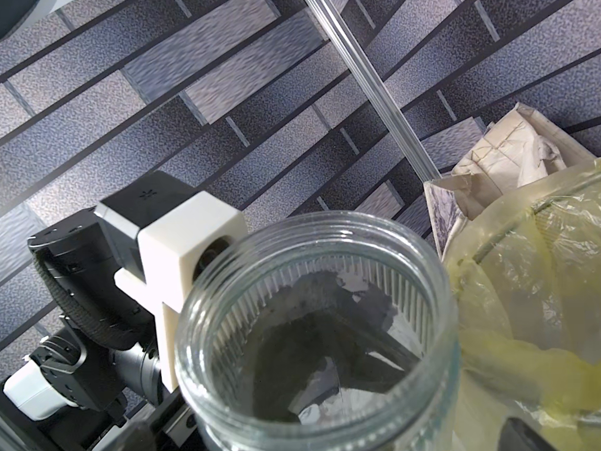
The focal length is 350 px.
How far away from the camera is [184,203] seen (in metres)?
0.127

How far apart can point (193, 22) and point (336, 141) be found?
15.37 inches

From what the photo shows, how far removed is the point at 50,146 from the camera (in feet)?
2.302

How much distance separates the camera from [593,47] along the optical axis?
0.488m

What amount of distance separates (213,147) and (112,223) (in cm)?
68.5

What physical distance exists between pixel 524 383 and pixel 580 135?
1.866 ft

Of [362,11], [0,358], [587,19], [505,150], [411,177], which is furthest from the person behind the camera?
[411,177]

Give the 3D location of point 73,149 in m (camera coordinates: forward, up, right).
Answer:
(0.712, 0.134, -0.435)

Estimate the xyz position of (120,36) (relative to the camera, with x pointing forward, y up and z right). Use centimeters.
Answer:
(74.0, 35.0, -35.8)

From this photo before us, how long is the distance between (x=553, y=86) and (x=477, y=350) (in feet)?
1.763

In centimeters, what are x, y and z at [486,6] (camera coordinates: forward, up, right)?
(57.5, 33.7, 30.9)

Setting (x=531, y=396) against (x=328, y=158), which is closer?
(x=531, y=396)

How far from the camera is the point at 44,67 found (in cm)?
70.2

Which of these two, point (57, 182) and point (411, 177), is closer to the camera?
point (57, 182)

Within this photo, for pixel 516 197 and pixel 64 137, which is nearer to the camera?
pixel 516 197

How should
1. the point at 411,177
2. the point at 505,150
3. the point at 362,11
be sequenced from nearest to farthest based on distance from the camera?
the point at 505,150
the point at 362,11
the point at 411,177

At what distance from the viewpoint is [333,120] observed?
87.1 centimetres

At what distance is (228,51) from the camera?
0.801 metres

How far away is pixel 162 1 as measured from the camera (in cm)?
76.6

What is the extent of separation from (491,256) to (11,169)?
0.807 m

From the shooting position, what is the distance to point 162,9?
765 millimetres

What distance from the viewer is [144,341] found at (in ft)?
0.767

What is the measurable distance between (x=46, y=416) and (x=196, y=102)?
59.0cm
